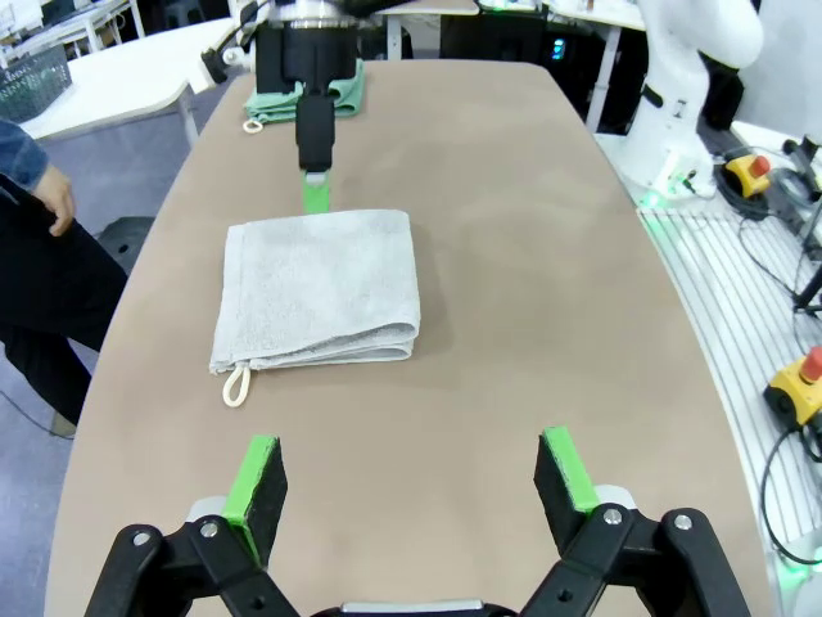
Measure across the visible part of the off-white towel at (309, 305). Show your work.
True size ≈ 19.0 cm
Edges: (219, 316), (418, 292)
Size in the image = √((418 - 219)² + (316 - 292)²) = 200 px
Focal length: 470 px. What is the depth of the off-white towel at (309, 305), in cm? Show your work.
Distance from the camera = focal length · true size / size in the image = 470 · 19.0 / 200 = 44.6 cm
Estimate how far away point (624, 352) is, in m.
0.398
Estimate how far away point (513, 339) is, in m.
0.408
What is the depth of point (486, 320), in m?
0.421
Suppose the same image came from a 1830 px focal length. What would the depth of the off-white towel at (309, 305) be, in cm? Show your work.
Distance from the camera = focal length · true size / size in the image = 1830 · 19.0 / 200 = 173.8 cm
